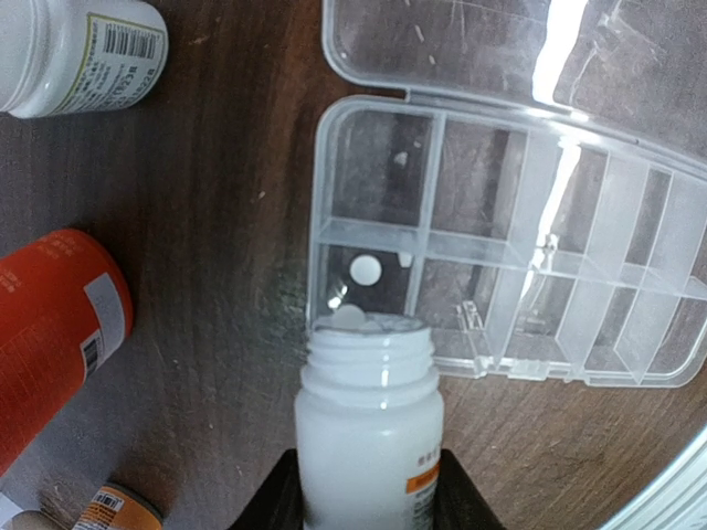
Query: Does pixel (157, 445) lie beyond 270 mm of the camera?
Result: nope
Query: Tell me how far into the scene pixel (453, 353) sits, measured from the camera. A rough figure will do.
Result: about 10 cm
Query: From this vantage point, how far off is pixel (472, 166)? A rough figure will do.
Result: about 9 cm
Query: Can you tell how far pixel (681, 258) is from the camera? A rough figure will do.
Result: about 8 cm
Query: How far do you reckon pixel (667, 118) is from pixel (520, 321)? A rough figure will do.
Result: about 8 cm
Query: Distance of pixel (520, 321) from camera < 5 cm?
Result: nope
